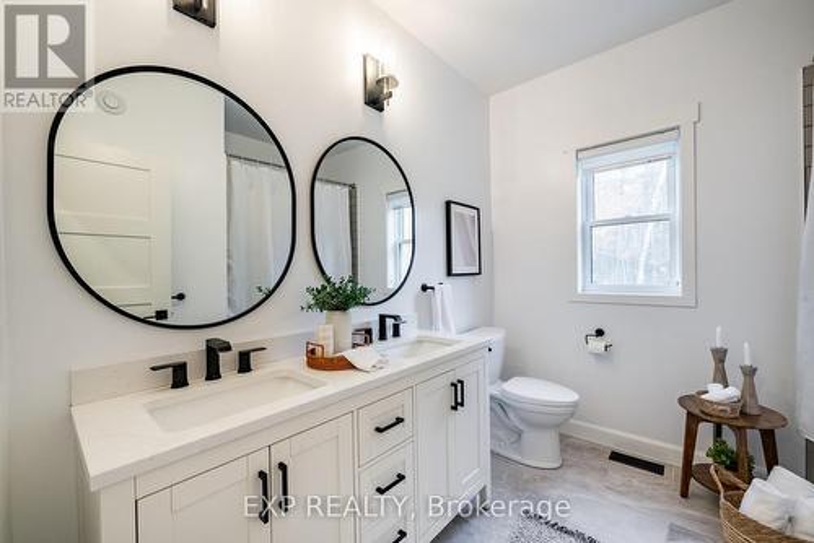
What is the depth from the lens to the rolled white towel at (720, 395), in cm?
165.8
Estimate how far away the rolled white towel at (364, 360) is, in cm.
128.8
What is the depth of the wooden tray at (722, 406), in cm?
162.9
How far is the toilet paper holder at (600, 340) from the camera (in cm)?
237.0
